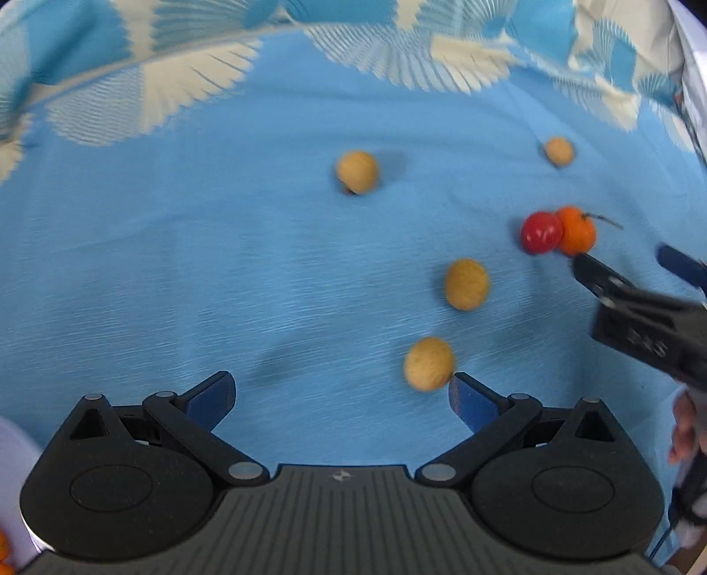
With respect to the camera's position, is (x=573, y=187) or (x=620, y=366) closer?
(x=620, y=366)

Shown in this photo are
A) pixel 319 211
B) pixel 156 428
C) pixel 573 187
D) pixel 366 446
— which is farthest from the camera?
pixel 573 187

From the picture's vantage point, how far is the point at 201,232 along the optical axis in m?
0.180

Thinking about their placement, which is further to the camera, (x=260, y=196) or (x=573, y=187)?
(x=573, y=187)

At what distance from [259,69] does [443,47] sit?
200 millimetres

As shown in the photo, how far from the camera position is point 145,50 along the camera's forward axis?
0.724ft

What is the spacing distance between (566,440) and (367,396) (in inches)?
4.02

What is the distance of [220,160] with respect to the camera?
0.658 ft

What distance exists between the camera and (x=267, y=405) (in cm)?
14.9

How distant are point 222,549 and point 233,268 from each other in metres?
0.152

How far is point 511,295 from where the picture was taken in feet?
0.587

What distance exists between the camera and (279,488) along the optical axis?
55 millimetres

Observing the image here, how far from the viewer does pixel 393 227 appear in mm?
190

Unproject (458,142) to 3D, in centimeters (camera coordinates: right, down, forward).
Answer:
(8.7, -11.7, 22.2)

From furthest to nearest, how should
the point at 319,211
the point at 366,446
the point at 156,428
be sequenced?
the point at 319,211
the point at 366,446
the point at 156,428

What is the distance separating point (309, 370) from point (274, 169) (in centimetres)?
13.0

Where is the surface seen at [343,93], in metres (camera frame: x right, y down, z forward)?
(-0.001, -0.166, 0.233)

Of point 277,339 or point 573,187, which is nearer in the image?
point 277,339

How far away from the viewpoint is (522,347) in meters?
0.166

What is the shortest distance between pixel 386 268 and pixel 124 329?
153 millimetres

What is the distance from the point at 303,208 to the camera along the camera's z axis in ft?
0.625

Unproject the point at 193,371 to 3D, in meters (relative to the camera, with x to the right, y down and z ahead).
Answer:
(-0.076, 0.038, 0.152)

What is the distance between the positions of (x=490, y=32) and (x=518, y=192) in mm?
281
